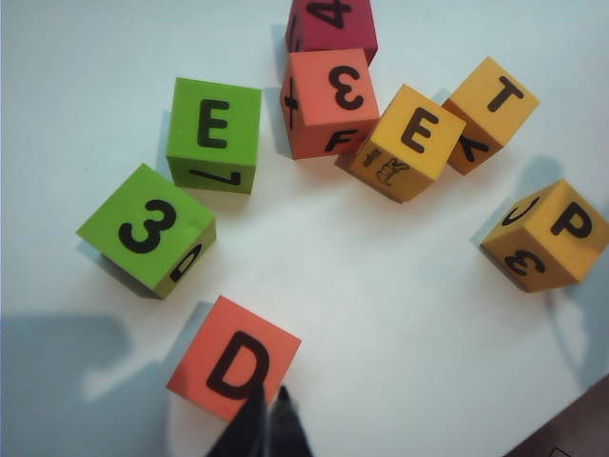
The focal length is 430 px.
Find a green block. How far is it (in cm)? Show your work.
Location: (150, 228)
Edge pixels: (121, 266), (181, 190)
Size in pixels = sqrt((181 - 121)^2 + (266 - 190)^2) = 97 px
Real size ≈ 5.0 cm
Distance from the camera = focal length * real size / size in pixels = 430 * 5.0 / 97 = 22.2 cm
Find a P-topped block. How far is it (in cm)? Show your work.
Location: (550, 238)
Edge pixels: (515, 206), (585, 274)
Size in pixels = sqrt((585 - 515)^2 + (274 - 206)^2) = 98 px
Real size ≈ 6.7 cm
Distance from the camera = focal length * real size / size in pixels = 430 * 6.7 / 98 = 29.4 cm
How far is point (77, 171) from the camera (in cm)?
27.7
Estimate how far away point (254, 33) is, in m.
0.33
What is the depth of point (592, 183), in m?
0.36
